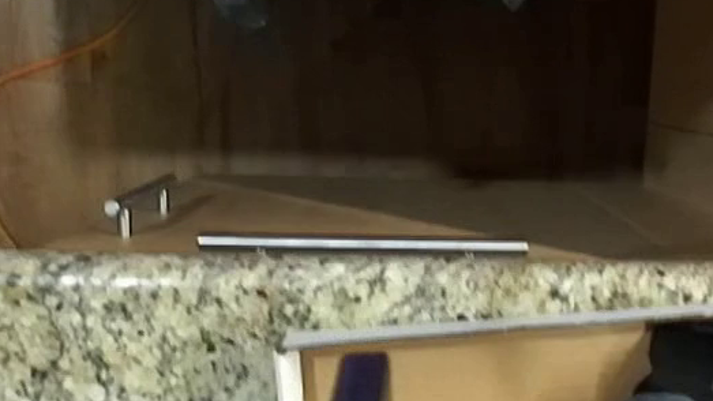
the surface at (85, 33) depth beyond the surface at (241, 14) = 0.80 metres
camera range to the surface at (187, 373) = 0.55 metres
the surface at (573, 59) z-depth = 1.35 metres
the surface at (168, 124) distance from viewpoint = 1.40 metres
the surface at (445, 77) camera depth = 1.37 metres
